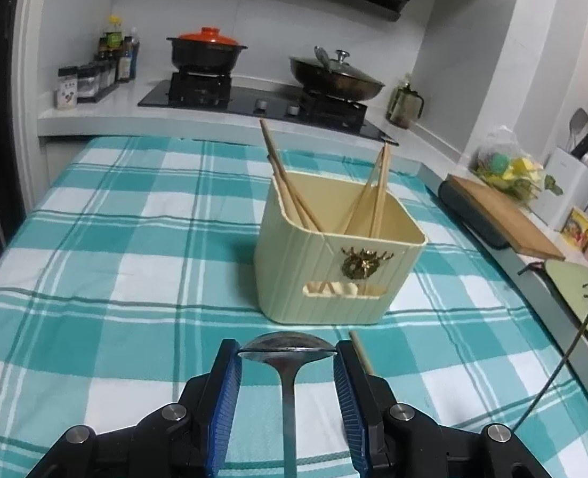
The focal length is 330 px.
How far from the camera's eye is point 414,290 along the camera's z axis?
1.530 feet

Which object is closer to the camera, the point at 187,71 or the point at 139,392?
the point at 139,392

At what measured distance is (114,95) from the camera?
2.610 ft

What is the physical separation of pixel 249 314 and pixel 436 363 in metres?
0.235

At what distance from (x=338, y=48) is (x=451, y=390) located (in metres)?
1.276

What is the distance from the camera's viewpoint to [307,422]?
262 mm

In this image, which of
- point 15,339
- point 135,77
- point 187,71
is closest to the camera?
point 15,339

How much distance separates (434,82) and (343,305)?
1.173 metres

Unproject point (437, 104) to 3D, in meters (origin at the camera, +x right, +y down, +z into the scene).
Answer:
(0.560, -0.534, 1.131)

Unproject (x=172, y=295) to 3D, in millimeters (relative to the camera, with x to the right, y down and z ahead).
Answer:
(-135, 61, 347)

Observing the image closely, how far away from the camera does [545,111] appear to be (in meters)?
0.814

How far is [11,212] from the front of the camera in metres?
0.621

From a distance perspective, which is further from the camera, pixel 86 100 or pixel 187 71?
pixel 187 71

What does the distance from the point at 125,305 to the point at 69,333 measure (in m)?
0.071

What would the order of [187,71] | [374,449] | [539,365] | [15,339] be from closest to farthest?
[374,449], [15,339], [539,365], [187,71]

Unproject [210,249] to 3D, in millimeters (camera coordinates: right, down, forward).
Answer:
(-110, 13, 429)

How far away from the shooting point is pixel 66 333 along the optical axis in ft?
0.863

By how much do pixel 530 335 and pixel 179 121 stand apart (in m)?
0.832

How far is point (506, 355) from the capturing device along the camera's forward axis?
0.391 meters

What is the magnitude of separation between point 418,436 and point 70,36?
1.052 m

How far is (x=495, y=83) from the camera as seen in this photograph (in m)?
0.851

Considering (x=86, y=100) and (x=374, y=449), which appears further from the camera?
(x=86, y=100)

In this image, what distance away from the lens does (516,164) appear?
32.24 inches
